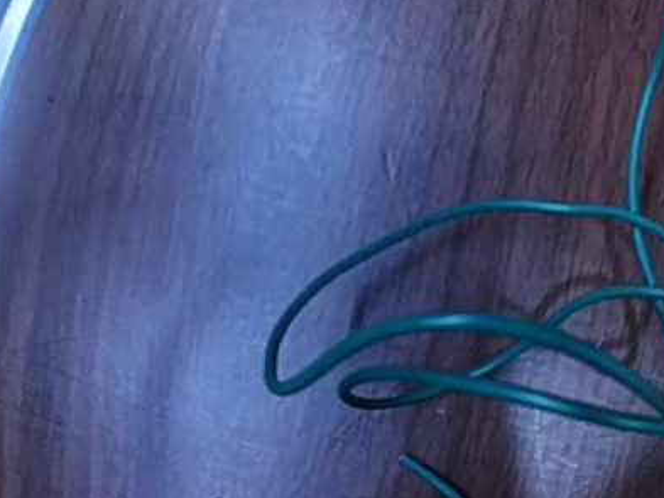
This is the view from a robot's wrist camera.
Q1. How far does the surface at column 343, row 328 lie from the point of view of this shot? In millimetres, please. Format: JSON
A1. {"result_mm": 104}

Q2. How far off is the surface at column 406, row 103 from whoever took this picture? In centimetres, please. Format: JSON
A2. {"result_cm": 10.8}

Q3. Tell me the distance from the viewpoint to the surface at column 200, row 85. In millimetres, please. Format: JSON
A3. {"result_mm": 119}

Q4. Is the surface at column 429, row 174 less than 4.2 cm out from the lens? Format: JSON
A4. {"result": false}

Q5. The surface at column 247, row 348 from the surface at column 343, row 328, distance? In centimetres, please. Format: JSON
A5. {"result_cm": 1.9}

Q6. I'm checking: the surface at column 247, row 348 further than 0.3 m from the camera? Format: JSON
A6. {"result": false}

